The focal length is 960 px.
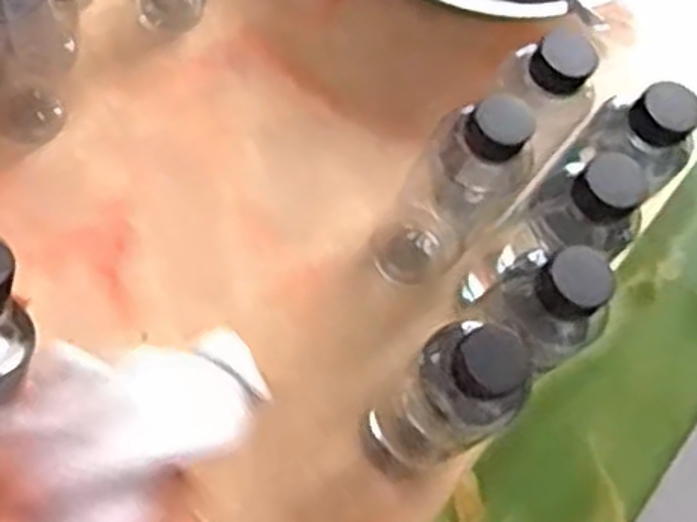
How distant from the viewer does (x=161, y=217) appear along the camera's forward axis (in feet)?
2.031

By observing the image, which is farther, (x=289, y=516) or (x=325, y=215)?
(x=325, y=215)

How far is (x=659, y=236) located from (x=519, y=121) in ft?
0.785

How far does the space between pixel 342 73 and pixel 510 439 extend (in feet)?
0.886

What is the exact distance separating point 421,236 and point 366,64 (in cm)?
13.6

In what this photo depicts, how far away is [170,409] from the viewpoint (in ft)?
0.855

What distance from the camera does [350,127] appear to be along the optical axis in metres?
0.662

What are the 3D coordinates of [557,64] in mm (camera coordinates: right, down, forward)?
(107, -104, 517)

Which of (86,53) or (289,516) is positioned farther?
(86,53)

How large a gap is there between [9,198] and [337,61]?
0.251m

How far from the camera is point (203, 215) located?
0.626m

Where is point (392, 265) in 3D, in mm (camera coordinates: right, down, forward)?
(26, 2, 631)

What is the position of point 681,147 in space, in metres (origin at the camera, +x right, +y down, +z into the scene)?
(0.174, -0.062, 0.540)

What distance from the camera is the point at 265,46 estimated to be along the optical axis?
0.687 metres

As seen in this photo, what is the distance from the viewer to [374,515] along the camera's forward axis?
575 mm

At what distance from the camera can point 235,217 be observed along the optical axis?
0.630 m

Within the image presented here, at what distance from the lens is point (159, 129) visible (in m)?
0.647

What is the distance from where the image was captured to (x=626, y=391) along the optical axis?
64.1 cm

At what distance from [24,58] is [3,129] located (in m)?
0.055

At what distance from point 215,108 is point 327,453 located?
247mm
